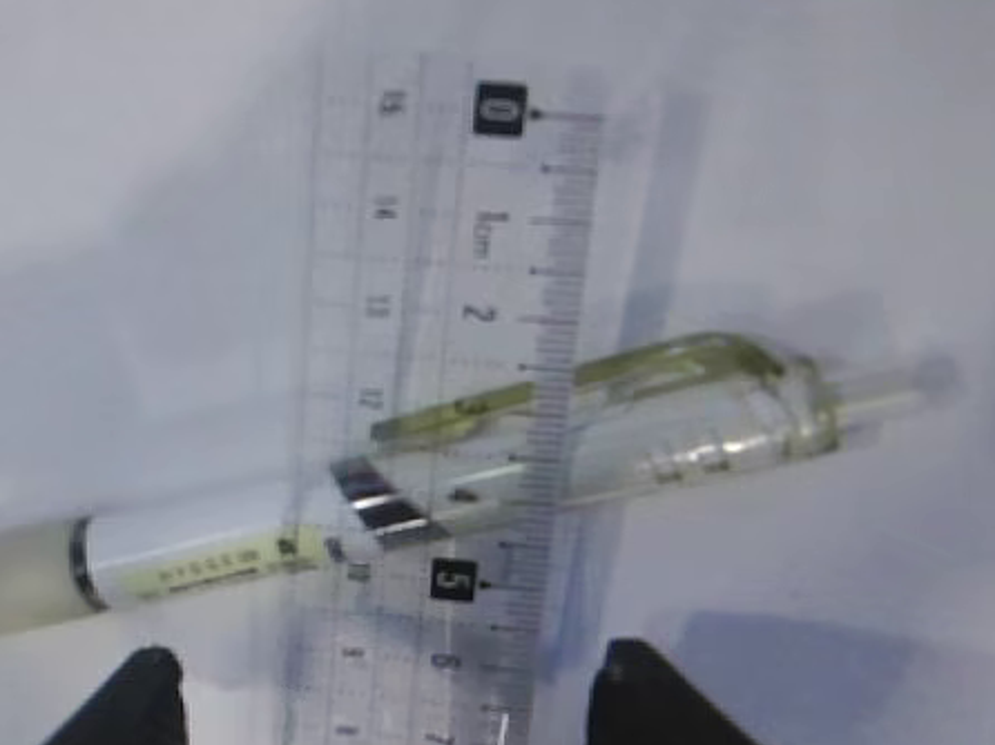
[request] How far sideways must you move the gripper to be aligned with the ruler at [456, 166]?
[reply] Right: 0.9 centimeters
[request] Along the approach direction, how far is the ruler at [456, 166] past the fingertips?
[reply] 2.1 centimeters
[request] In the gripper's frame of reference, is the ruler at [456, 166] up or down from the jaws' axis, and how much?
[reply] Up: 5.2 centimeters
